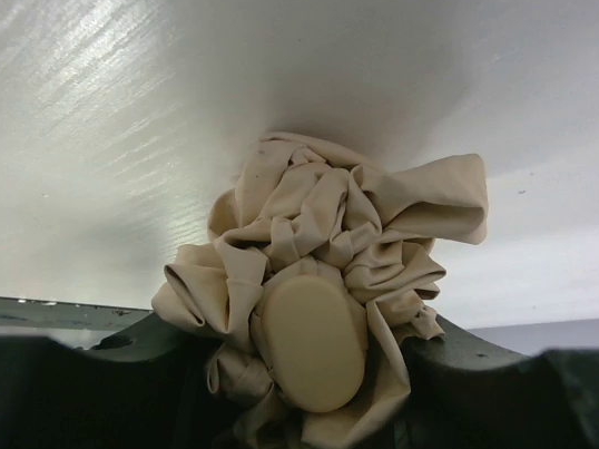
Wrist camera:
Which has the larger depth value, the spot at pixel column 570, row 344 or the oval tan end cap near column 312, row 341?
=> the spot at pixel column 570, row 344
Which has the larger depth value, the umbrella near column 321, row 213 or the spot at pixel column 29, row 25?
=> the umbrella near column 321, row 213
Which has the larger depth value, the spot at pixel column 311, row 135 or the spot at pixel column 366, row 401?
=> the spot at pixel column 311, row 135
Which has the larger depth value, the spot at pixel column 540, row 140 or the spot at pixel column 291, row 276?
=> the spot at pixel column 540, row 140
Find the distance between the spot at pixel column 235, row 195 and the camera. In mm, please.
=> around 95 millimeters
